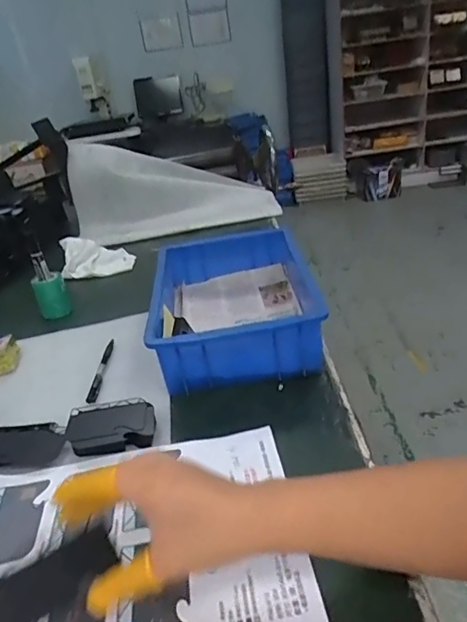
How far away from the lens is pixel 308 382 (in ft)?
1.85

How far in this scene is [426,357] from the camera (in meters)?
1.95

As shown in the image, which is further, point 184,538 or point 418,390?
point 418,390

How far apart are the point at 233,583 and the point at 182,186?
99.0cm

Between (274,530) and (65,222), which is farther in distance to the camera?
(65,222)

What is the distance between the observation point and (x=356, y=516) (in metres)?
0.31

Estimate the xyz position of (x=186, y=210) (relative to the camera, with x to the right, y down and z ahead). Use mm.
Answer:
(-113, -242, 1180)

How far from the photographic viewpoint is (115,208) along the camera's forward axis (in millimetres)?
1162

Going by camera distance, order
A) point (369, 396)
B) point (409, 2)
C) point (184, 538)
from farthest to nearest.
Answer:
point (409, 2) > point (369, 396) > point (184, 538)

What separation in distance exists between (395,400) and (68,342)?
1.42 meters

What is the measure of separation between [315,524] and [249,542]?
1.71 inches

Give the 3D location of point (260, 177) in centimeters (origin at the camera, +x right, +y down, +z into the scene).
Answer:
(7.1, -35.3, 128.6)

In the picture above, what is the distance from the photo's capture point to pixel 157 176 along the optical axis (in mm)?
1201

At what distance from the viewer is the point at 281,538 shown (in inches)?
12.25

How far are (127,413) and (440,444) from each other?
1.20 m

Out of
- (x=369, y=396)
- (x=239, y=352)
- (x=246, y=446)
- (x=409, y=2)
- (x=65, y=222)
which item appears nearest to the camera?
(x=246, y=446)

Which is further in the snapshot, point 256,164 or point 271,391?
point 256,164

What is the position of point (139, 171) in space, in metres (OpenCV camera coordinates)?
(-0.229, -0.341, 1.196)

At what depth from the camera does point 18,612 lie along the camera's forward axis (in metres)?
0.36

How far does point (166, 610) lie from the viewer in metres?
0.35

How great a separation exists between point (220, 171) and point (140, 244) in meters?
0.32

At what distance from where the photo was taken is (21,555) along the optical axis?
1.330 feet

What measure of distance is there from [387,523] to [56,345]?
0.52 m
